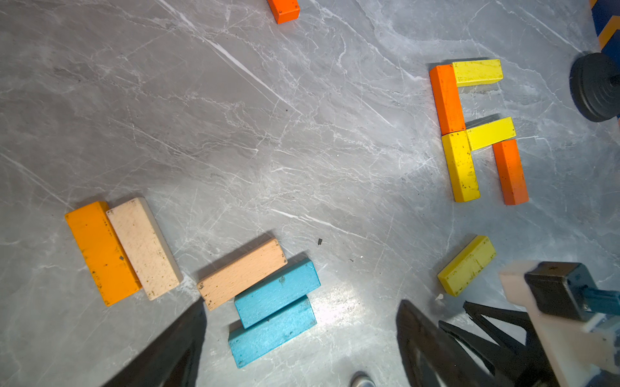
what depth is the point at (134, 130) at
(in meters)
Approximately 0.223 m.
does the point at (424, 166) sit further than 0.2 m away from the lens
yes
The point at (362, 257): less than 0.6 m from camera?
yes
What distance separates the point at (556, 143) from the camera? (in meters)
Depth: 0.365 m.
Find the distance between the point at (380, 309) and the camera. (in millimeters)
About 271 mm from the camera.
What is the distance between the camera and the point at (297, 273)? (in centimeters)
23.6 cm or so.
